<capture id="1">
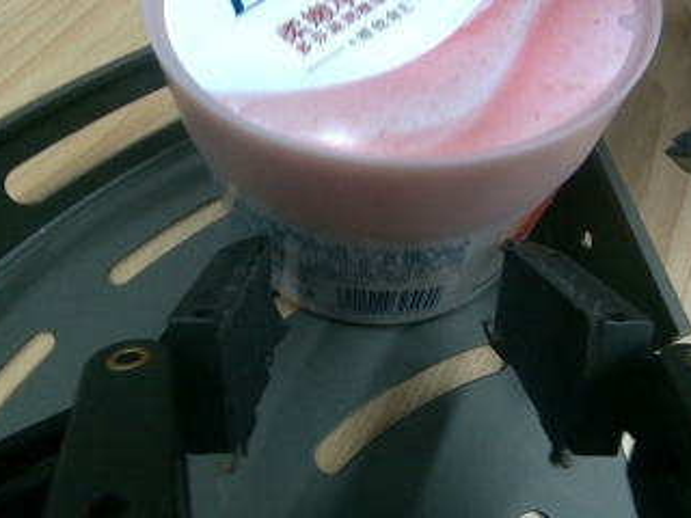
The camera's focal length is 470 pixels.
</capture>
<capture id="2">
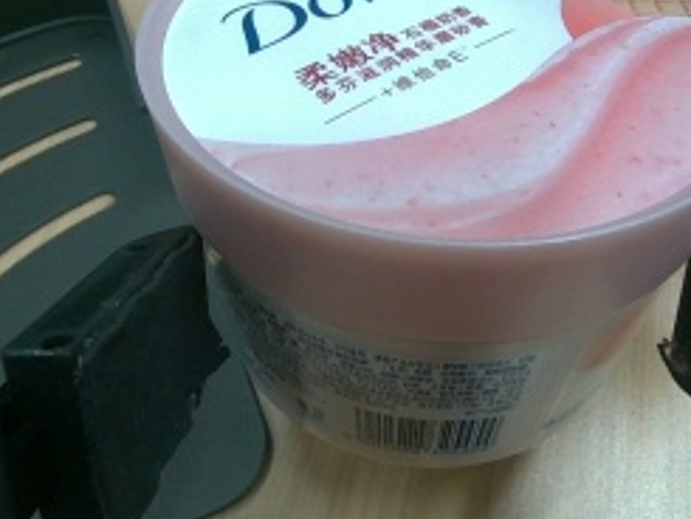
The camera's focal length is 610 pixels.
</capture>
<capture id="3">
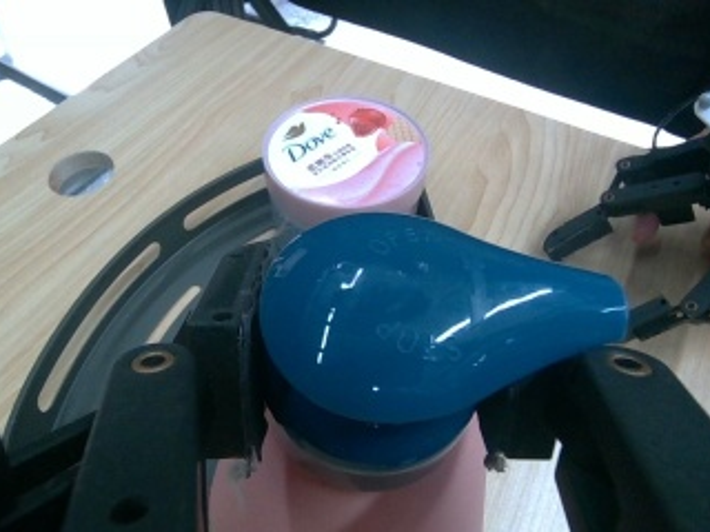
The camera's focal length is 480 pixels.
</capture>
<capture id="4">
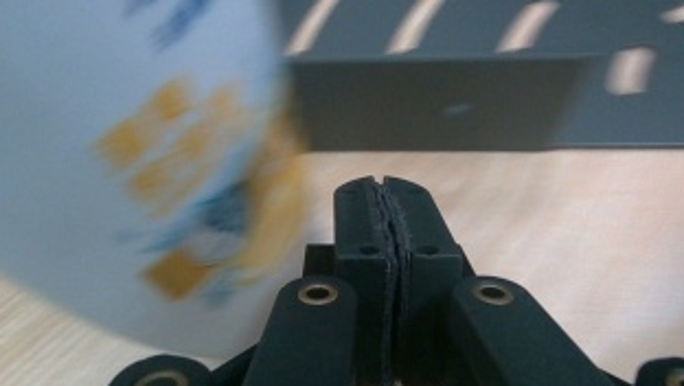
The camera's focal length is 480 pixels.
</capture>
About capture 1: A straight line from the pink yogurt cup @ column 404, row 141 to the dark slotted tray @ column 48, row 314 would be 12 centimeters long.
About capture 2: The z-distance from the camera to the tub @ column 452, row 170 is 7 centimeters.
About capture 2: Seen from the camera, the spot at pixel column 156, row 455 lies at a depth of 8 centimeters.
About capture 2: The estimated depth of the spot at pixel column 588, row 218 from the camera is 6 centimeters.
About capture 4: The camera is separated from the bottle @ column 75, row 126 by 5 centimeters.
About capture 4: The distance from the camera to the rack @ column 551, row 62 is 13 centimeters.
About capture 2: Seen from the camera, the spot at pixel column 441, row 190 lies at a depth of 7 centimeters.
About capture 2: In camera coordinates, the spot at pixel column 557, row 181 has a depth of 6 centimeters.
